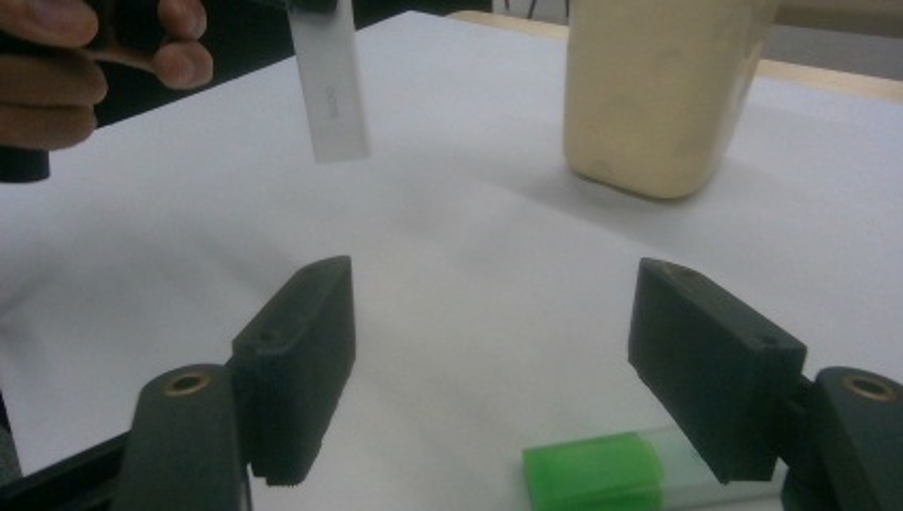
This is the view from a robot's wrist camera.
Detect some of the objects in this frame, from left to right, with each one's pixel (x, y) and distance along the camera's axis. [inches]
- cream plastic container: [657, 90]; 8.7 in
- green capped clear tube: [659, 469]; 5.6 in

